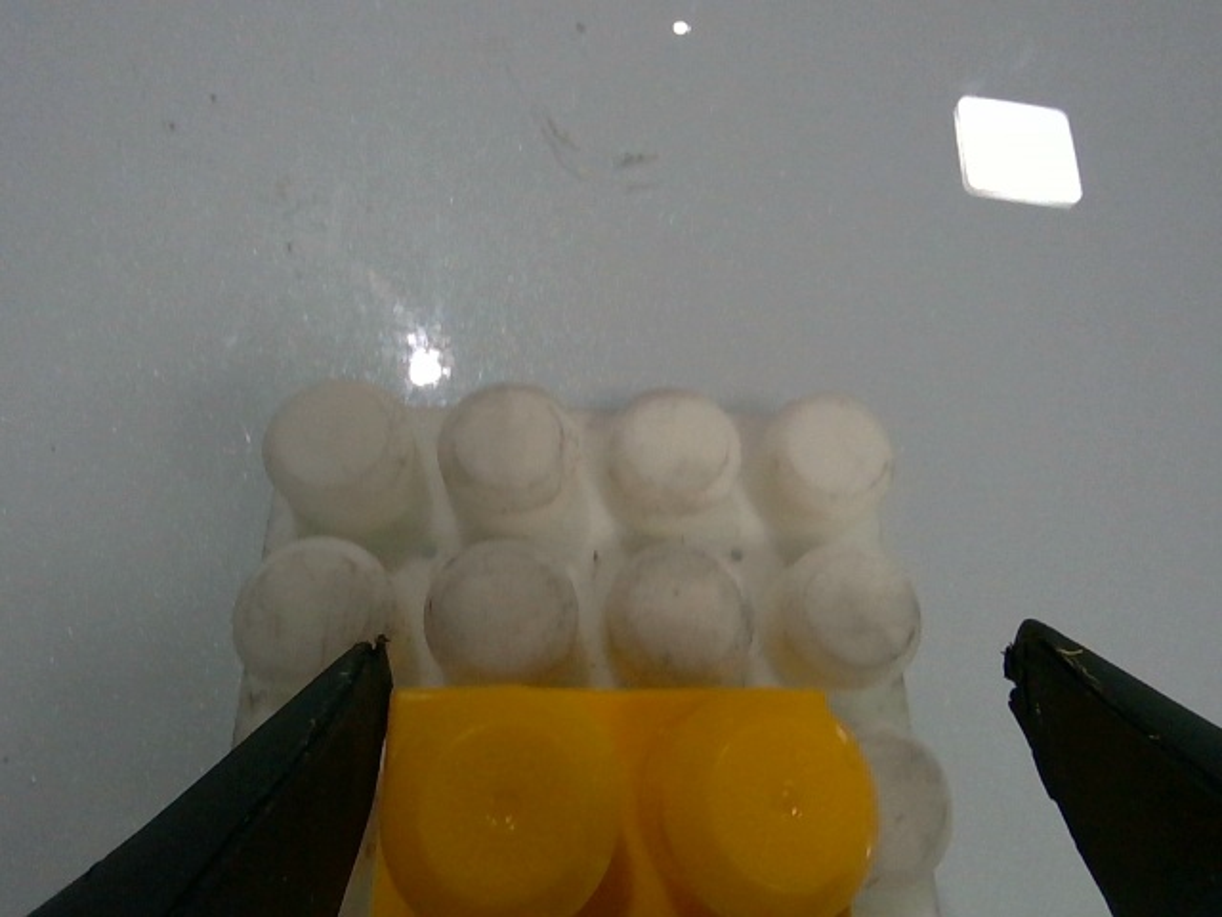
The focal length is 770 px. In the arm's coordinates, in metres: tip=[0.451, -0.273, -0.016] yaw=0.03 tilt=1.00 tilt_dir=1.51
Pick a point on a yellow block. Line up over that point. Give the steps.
Yellow block: at (631, 803)
Going straight down, the gripper lands at: (650, 658)
Gap right in the image ≈ -0.007 m
Gap up in the image ≈ -0.022 m
Image right, in the arm's axes = (cos(yaw), sin(yaw)) = (cos(0.03), sin(0.03)) = (1.000, 0.030)
Image up, in the arm's axes = (-sin(yaw), cos(yaw)) = (-0.030, 1.000)
Move = gap right * image right + gap up * image up = -0.007 * (1.000, 0.030) + (-0.022) * (-0.030, 1.000) = (-0.006, -0.022) m
Target = tip + move = (0.451, -0.273) + (-0.006, -0.022) = (0.445, -0.295) m
Distance to move = sqrt((-0.006)^2 + (-0.022)^2) = 0.023 m
Lined up already (within 0.02 m)? 0.023 >= 0.02, so no
